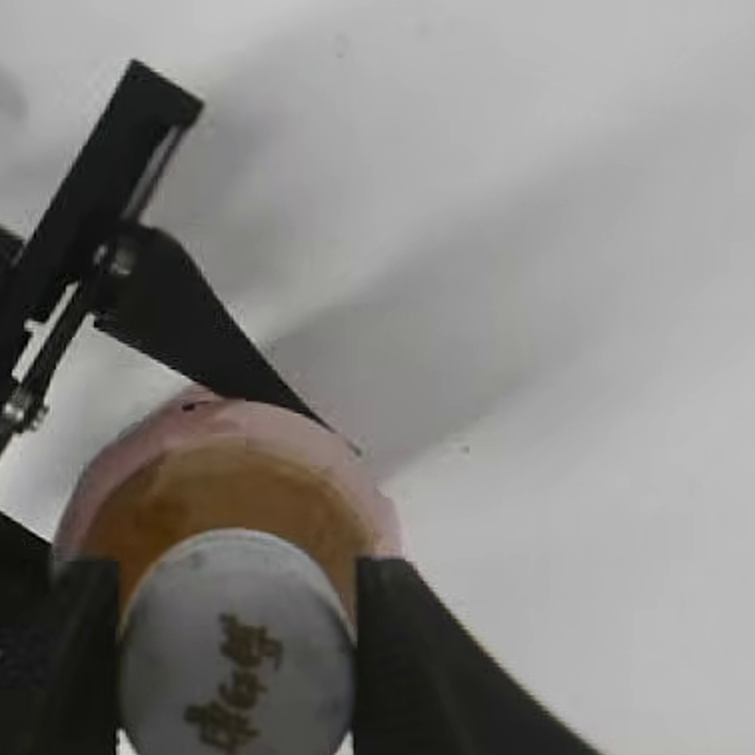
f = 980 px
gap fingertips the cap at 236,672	0.8 cm
